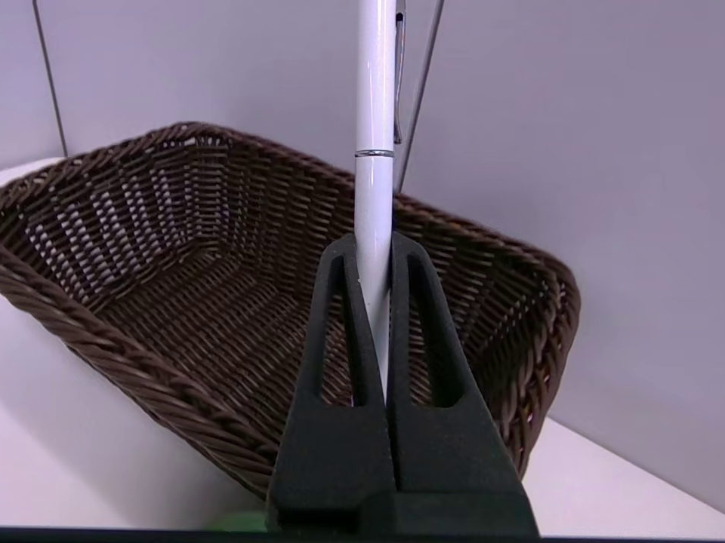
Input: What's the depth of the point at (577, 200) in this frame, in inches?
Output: 10.6
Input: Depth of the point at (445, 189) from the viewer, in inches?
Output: 12.1
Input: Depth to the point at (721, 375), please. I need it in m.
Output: 0.269
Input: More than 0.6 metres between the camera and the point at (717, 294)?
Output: No.
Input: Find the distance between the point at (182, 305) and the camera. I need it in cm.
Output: 35.9
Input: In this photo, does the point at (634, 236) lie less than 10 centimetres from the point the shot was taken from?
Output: No.
